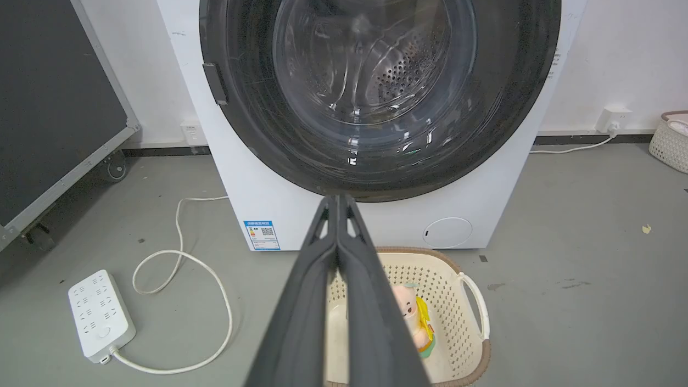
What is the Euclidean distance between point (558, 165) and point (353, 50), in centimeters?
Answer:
94.9 centimeters
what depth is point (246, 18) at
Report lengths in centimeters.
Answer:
35.8 centimeters
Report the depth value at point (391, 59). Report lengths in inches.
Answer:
17.1 inches
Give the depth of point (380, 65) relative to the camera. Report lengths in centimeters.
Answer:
44.1 centimeters
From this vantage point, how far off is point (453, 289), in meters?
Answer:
0.502 meters
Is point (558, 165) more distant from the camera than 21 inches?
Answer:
yes
